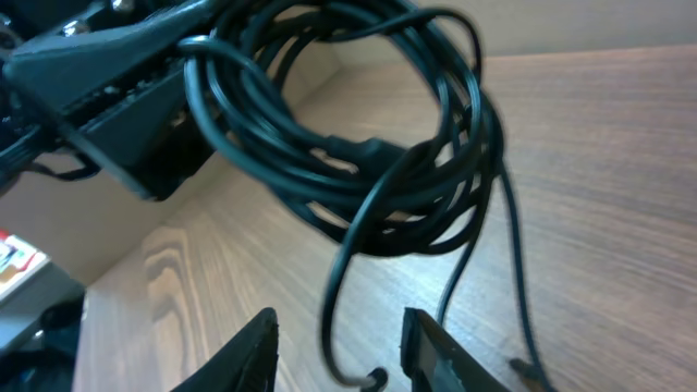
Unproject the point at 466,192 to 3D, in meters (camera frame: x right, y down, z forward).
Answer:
(0.035, -0.001, 0.102)

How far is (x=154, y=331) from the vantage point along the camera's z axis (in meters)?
0.50

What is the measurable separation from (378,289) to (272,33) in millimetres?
286

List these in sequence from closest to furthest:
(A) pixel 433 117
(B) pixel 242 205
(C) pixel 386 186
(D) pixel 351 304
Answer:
1. (C) pixel 386 186
2. (D) pixel 351 304
3. (A) pixel 433 117
4. (B) pixel 242 205

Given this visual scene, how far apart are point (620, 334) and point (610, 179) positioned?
0.14 meters

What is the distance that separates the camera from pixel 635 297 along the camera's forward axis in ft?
0.76

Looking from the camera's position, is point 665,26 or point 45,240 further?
point 45,240

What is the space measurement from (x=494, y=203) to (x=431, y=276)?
0.10 m

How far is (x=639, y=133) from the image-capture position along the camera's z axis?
31.9 centimetres

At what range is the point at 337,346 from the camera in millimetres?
326

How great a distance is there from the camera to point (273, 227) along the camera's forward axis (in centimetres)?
53.2

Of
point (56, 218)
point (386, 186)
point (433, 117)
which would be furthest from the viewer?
point (56, 218)

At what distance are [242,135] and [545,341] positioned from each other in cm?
25.3

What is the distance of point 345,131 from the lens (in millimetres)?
636

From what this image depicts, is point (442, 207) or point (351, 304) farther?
point (351, 304)

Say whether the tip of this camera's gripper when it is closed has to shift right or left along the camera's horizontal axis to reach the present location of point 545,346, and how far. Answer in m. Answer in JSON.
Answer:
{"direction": "right", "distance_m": 0.138}

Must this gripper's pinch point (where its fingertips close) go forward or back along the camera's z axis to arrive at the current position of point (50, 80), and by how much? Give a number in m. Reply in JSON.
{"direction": "forward", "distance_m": 0.022}

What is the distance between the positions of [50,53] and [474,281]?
0.30 metres

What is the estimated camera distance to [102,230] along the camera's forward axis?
73.9 centimetres

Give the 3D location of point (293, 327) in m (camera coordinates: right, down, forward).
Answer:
(-0.054, 0.139, 0.371)

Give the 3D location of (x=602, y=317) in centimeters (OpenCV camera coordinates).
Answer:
(17.3, 8.2, 23.5)

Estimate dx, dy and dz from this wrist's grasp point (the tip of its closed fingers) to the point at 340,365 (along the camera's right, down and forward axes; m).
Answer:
(-0.004, 0.115, 0.216)

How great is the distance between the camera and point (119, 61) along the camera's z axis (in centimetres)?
10.9

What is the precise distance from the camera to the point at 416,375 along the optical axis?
8.3 centimetres

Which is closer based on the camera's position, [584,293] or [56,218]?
[584,293]

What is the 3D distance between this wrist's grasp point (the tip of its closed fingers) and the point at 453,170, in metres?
0.05

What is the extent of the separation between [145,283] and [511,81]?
0.68 metres
